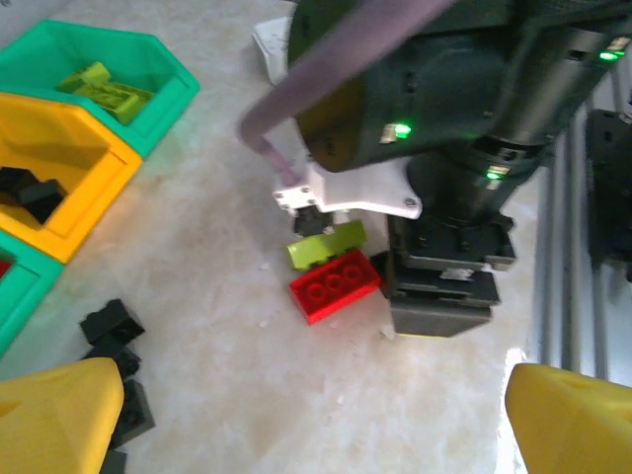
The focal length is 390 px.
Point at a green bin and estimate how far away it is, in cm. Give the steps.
Location: (53, 49)
Endpoints: (21, 37), (182, 112)
Size in pixels = √((182 − 21)² + (112 − 37)²) = 178 px
Physical size ≈ 18.5 cm
Distance from the camera = focal length × physical size ÷ size in pixels = 390 × 18.5 ÷ 178 = 40.5 cm
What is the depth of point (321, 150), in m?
0.14
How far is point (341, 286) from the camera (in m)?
0.30
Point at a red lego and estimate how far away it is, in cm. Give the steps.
Location: (348, 278)
Endpoints: (299, 305), (371, 265)
Size in pixels = √((371 − 299)² + (305 − 265)²) = 82 px
Physical size ≈ 6.4 cm
Distance from the camera = focal length × physical size ÷ size in pixels = 390 × 6.4 ÷ 82 = 30.4 cm
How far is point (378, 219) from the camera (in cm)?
35.6
